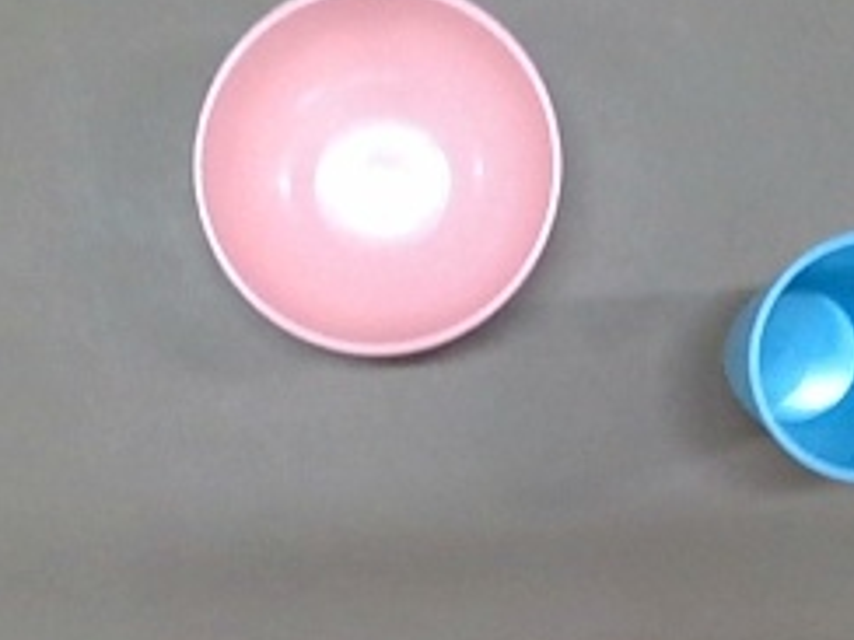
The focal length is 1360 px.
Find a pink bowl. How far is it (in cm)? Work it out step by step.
Position in the image: (376, 141)
Edge pixels: (248, 297), (510, 35)
Size in the image = sqrt((510 - 248)^2 + (297 - 35)^2) = 371 px
Actual size: about 13.7 cm
Distance = focal length * actual size / size in the image = 1360 * 13.7 / 371 = 50.2 cm
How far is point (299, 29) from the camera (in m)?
0.502
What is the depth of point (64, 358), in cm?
56.4
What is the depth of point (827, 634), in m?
0.569
